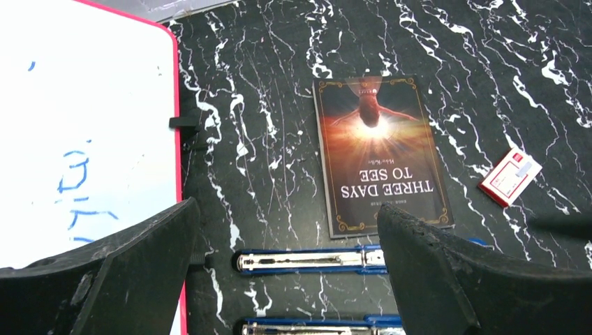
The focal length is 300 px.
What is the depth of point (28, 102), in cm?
28.1
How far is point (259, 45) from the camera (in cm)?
45.2
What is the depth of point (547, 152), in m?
0.378
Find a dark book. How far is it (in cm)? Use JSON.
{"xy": [379, 153], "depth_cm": 37.5}
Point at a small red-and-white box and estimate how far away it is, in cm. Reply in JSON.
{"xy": [506, 181], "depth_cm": 35.7}
